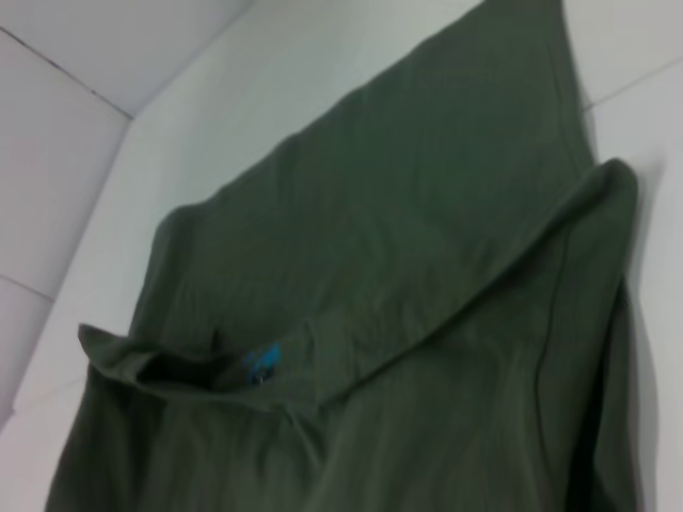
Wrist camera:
depth to pixel (501, 294) = 330 mm
pixel (544, 157) / the shirt at (406, 321) distance = 121 mm
viewer distance to pixel (544, 157) = 364 mm
line length pixel (45, 132) to pixel (585, 131) = 964 mm
camera range to the shirt at (406, 321) = 369 mm
